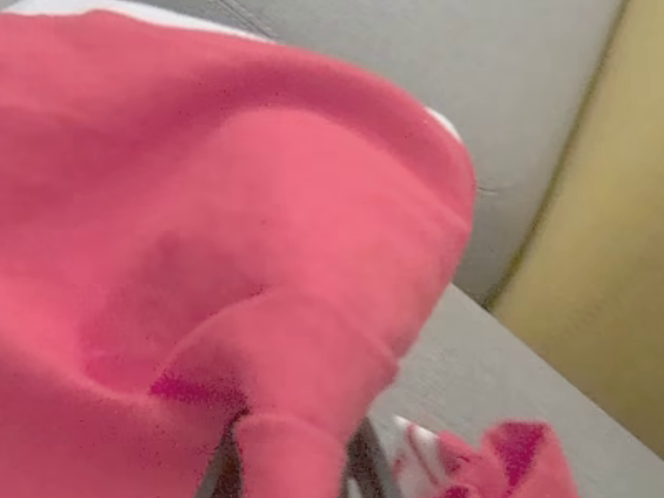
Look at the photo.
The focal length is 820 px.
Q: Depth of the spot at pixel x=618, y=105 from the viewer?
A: about 25 inches
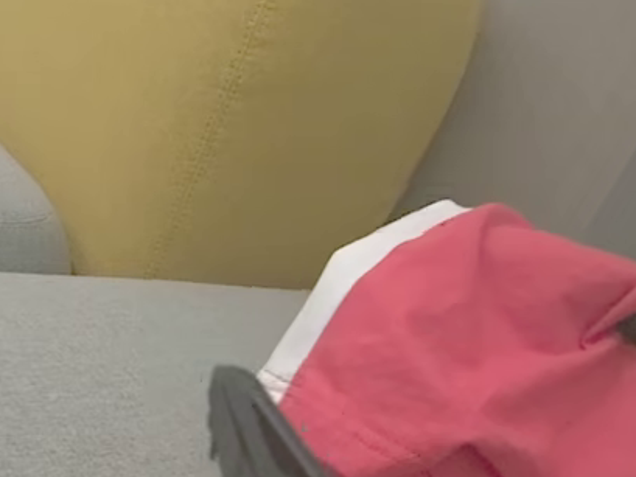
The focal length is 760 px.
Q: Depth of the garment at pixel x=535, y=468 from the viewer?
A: about 11 inches
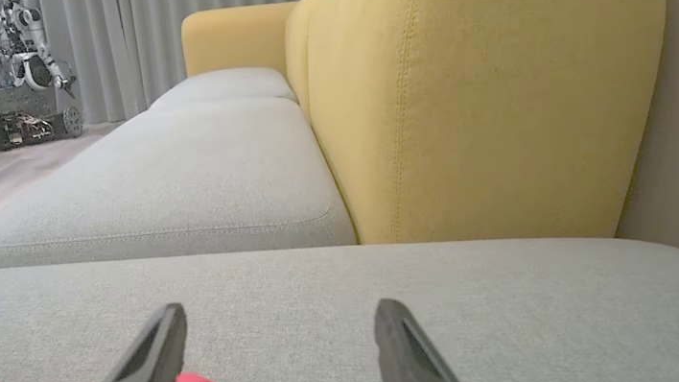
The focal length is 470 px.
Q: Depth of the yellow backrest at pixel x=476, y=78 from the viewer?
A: about 21 inches
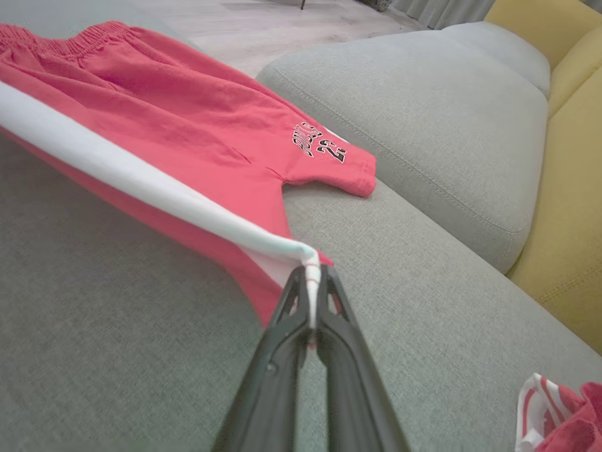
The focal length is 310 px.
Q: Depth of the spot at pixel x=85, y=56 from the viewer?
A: about 10 inches
